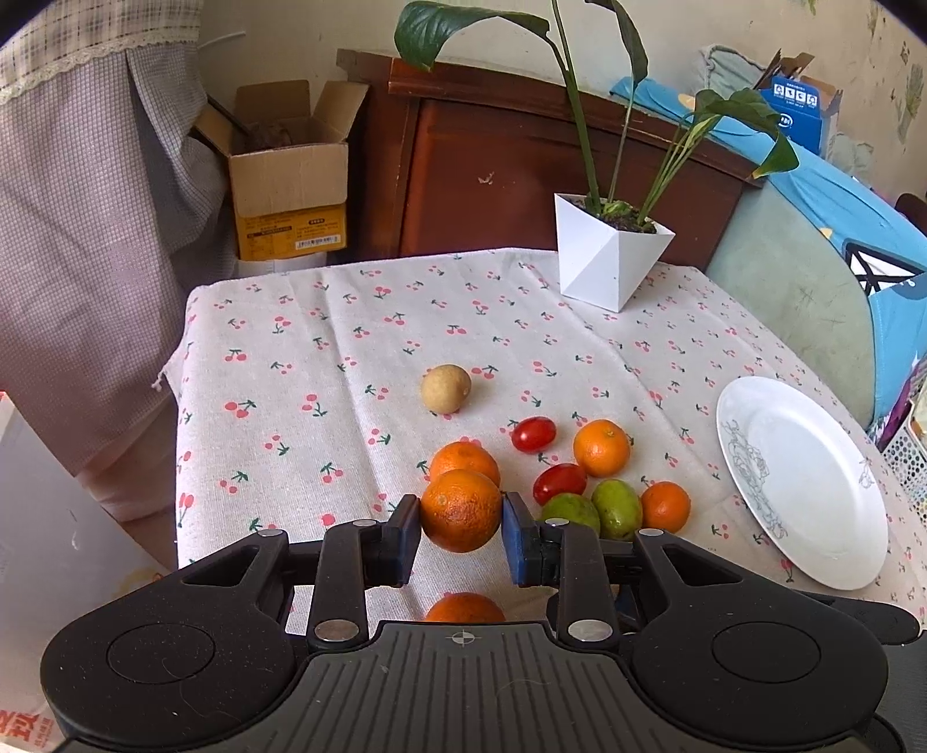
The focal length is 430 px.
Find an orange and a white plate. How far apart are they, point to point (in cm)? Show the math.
Orange: at (462, 505), depth ≈ 13.9 cm
White plate: at (803, 476), depth ≈ 26.0 cm
Difference across the image ≈ 26.7 cm
Depth difference = 26.0 − 13.9 = 12.1 cm
Total distance = √(difference across the image² + depth difference²) = √(26.7² + 12.1²) = 29.3 cm
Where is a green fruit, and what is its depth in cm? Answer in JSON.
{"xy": [574, 508], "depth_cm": 18.4}
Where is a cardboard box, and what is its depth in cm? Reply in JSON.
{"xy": [288, 192], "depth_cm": 38.2}
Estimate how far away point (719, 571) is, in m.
0.074
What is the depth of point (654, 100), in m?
0.543
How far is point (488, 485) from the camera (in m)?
0.147
